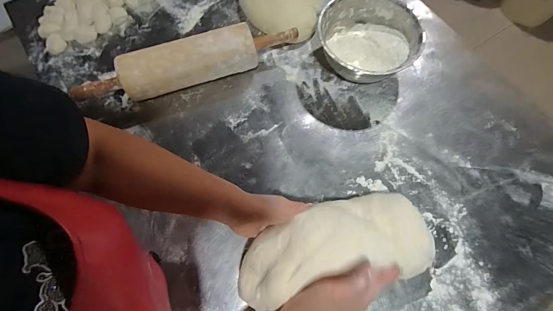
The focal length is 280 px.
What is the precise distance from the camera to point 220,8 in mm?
596

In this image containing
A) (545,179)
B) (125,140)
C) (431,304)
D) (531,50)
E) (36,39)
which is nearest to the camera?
(125,140)

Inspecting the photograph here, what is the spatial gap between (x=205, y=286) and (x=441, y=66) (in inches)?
22.94

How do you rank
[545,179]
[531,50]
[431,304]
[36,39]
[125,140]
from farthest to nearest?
[531,50], [36,39], [545,179], [431,304], [125,140]

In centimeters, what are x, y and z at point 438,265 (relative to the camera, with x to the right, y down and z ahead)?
(25.7, 17.3, 44.9)

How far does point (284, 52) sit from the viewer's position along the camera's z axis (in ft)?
1.897

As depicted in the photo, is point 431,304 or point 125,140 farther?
point 431,304

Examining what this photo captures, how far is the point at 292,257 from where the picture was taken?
1.119ft

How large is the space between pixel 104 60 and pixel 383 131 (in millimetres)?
540

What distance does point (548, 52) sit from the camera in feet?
4.134

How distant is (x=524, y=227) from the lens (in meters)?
0.458

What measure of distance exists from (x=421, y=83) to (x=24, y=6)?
783mm

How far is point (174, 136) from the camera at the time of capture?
0.508 meters

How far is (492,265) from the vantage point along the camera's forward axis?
1.456 feet

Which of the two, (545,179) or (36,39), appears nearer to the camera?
(545,179)

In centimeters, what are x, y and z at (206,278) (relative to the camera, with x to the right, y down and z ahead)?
(-10.7, 18.8, 43.5)

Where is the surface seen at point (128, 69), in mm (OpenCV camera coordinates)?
(-236, -137, 455)

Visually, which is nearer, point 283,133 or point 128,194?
point 128,194

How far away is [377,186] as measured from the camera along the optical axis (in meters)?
0.494

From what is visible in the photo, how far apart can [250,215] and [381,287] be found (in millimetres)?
175

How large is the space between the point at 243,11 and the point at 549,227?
660 millimetres

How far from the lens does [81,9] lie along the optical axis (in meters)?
0.555

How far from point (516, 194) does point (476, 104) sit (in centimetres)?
17.2
